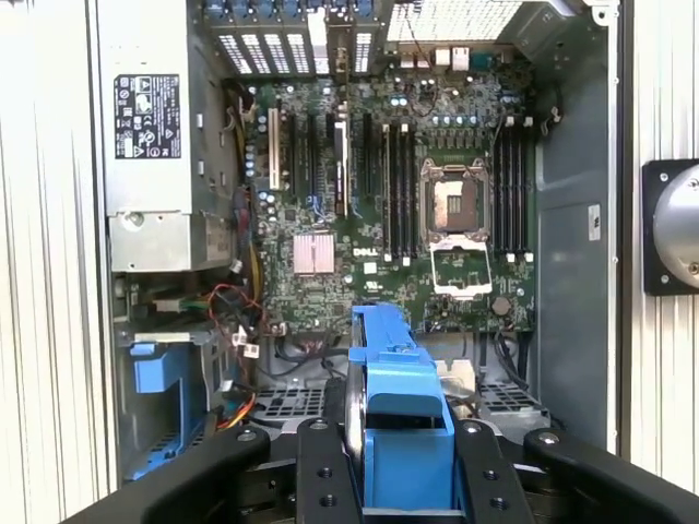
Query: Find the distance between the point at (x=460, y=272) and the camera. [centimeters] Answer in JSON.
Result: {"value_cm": 49.6}
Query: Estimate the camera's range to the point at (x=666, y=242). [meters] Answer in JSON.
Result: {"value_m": 0.501}
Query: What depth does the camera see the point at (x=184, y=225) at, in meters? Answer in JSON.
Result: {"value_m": 0.341}
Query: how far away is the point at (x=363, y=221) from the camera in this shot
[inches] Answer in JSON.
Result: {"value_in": 19.3}
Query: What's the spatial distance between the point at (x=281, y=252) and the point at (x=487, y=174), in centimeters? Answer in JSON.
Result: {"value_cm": 25.1}
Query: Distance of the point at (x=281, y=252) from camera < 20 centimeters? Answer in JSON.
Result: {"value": false}
